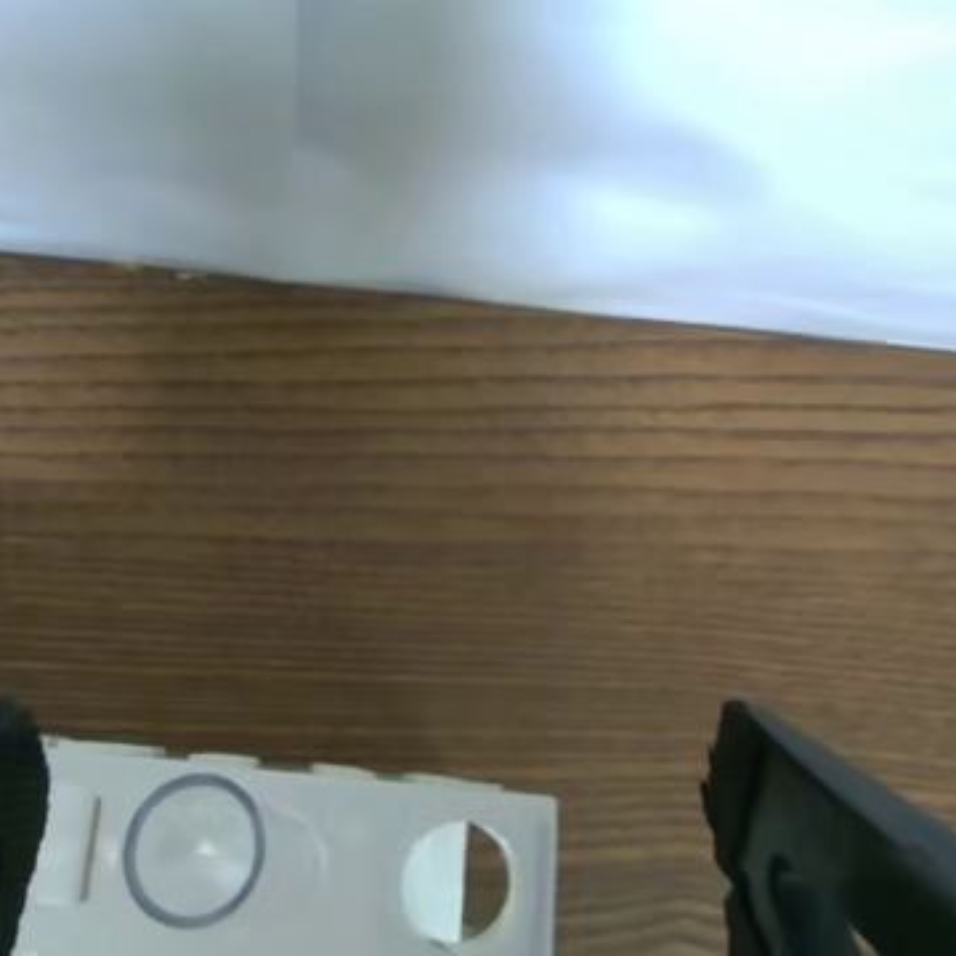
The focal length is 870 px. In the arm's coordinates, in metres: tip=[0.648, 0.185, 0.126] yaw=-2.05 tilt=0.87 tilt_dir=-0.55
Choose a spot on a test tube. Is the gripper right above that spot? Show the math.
Test tube: pixel (192, 843)
Spot straight below the gripper: (350, 773)
Error right in the image: about -0.024 m
Error up in the image: about -0.012 m
Image right, in the arm's axes = (cos(yaw), sin(yaw)) = (cos(-2.05), sin(-2.05)) = (-0.461, -0.887)
Image up, in the arm's axes = (-sin(yaw), cos(yaw)) = (0.887, -0.461)
Move = error right * image right + error up * image up = -0.024 * (-0.461, -0.887) + (-0.012) * (0.887, -0.461) = (0.000, 0.027) m
Goal = tip + move = (0.648, 0.185) + (0.000, 0.027) = (0.648, 0.212) m
Length of the move = sqrt(0.000^2 + 0.027^2) = 0.027 m
Lined up (within 0.02 m)? 0.027 >= 0.02, so no
